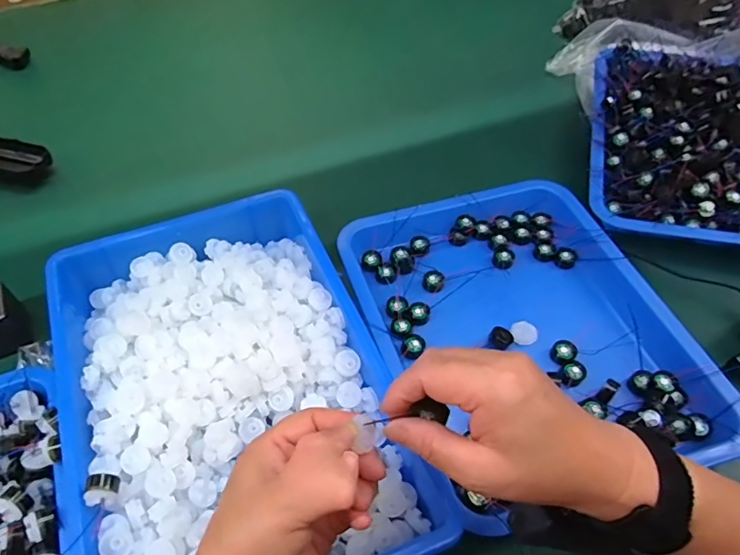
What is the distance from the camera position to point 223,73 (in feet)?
2.80

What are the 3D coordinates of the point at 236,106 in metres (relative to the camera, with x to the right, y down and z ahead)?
(-0.212, -0.262, 0.811)

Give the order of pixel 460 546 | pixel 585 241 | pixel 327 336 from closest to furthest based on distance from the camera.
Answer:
pixel 460 546
pixel 327 336
pixel 585 241

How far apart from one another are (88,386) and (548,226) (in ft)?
1.56

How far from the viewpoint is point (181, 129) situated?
754mm

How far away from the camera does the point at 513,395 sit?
243 millimetres

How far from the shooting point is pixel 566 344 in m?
0.47

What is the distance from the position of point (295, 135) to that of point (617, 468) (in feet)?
2.20

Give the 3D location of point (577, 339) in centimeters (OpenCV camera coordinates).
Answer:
(18.8, 5.9, 47.2)

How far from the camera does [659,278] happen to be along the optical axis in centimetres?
53.7

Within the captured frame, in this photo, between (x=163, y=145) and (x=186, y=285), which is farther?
(x=163, y=145)

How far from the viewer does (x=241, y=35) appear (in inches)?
36.06

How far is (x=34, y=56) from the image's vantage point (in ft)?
2.72

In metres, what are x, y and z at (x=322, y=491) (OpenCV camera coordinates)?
(-0.024, 0.105, 0.236)

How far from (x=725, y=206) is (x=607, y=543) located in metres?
0.44

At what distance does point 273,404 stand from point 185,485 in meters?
0.09

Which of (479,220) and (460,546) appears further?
(479,220)

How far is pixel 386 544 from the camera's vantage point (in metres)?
0.34

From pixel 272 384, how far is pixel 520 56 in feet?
2.25

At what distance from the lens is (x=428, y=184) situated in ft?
2.16

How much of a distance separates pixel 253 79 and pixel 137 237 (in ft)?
1.51

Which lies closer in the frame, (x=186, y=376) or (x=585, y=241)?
(x=186, y=376)

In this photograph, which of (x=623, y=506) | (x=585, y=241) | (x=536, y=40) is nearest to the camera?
(x=623, y=506)
